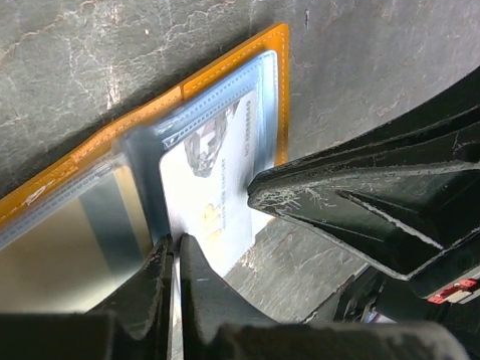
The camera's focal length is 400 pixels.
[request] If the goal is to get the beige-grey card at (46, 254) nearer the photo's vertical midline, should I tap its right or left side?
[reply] left
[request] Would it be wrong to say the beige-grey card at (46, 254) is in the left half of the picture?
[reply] no
